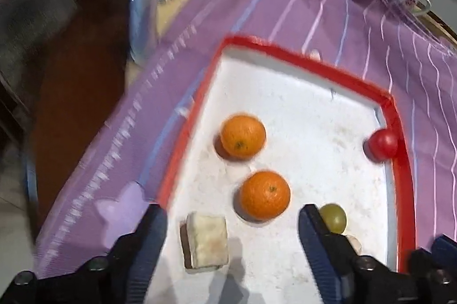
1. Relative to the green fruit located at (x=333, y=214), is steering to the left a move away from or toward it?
Away from.
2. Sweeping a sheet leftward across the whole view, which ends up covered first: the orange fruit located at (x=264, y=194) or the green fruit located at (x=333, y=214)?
The green fruit.
